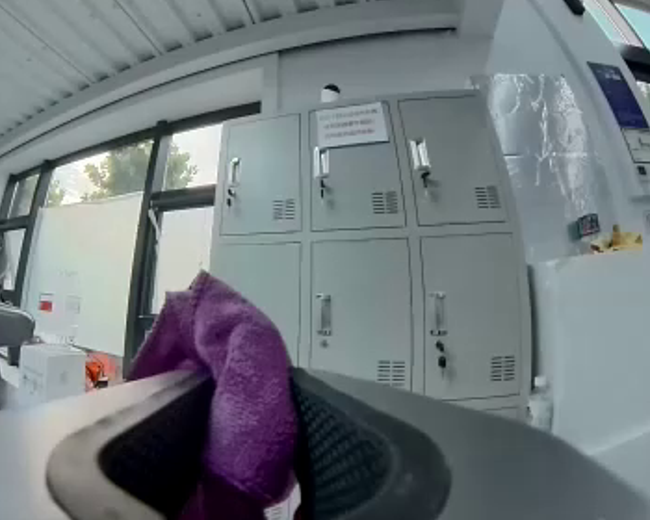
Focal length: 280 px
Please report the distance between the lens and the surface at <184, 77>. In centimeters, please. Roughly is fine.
Around 152 centimeters.

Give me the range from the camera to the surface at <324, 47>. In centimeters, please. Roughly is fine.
It's 146 centimeters away.

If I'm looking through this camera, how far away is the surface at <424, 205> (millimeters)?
That's 778 millimeters.

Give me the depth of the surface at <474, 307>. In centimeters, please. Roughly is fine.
Approximately 72 centimeters.

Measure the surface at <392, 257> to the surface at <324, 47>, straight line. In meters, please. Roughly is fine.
Estimated: 1.46 meters.

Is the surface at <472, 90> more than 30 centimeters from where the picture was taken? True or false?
True.

